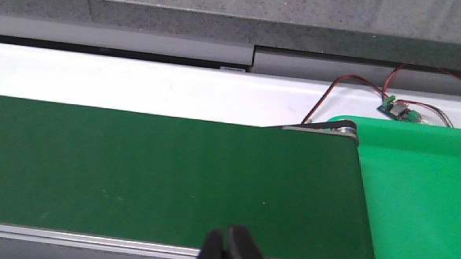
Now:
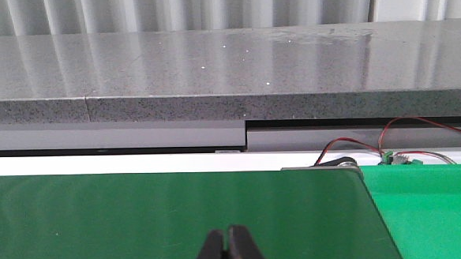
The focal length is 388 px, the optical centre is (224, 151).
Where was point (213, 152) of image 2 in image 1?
[218, 67]
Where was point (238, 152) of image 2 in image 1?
[243, 71]
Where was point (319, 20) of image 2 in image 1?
out of view
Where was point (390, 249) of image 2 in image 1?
[363, 236]
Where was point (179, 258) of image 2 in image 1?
[182, 222]
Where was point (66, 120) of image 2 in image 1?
[67, 17]
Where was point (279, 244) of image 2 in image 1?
[270, 218]
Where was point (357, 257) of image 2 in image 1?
[334, 241]
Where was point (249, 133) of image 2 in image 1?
[256, 54]
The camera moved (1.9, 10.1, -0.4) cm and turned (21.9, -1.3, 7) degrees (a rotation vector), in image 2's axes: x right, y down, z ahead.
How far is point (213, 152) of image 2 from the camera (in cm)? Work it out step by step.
Match in image 1: (218, 67)
Lens distortion: small
Without the rotation = (218, 67) rotated by (-21.9, 1.3, -7) degrees = (226, 218)
Disparity in y = 218 − 152 = 66 px
Pixels from centre = 218 − 151 = 67 px
Depth = (focal length × move down − pixels from centre × move ahead) ÷ disparity = (388 × 10.1 − 67 × (-0.4)) ÷ 66 = (3918.8 − (-26.8)) ÷ 66 = 3945.6 ÷ 66 = 59.8 cm
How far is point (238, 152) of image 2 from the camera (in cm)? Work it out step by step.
Match in image 1: (243, 71)
Lens distortion: small
Without the rotation = (243, 71) rotated by (-21.9, 1.3, -7) degrees = (251, 219)
Disparity in y = 219 − 152 = 67 px
Pixels from centre = 219 − 151 = 68 px
Depth = (focal length × move down − pixels from centre × move ahead) ÷ disparity = (388 × 10.1 − 68 × (-0.4)) ÷ 67 = (3918.8 − (-27.2)) ÷ 67 = 3946 ÷ 67 = 58.9 cm
